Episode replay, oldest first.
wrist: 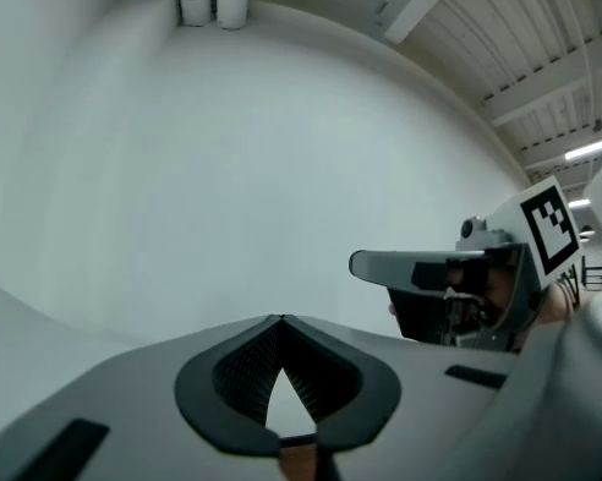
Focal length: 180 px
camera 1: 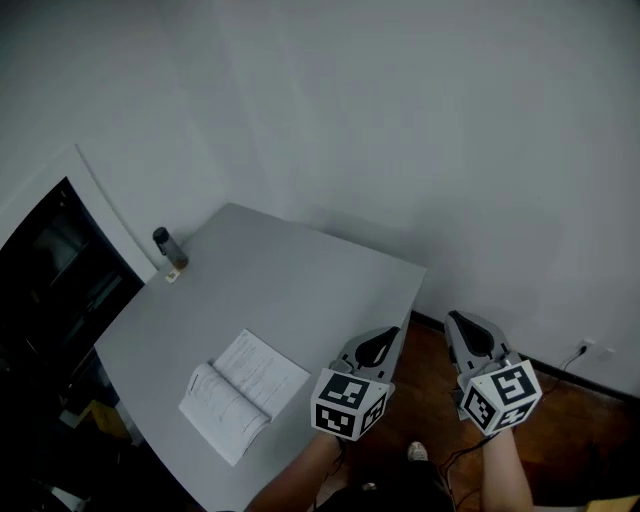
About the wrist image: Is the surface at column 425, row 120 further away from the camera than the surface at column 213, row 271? Yes.
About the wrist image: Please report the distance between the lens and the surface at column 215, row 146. 65.0 cm.
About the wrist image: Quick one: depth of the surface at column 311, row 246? 77.1 cm.
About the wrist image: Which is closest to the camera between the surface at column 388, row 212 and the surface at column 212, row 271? The surface at column 212, row 271.
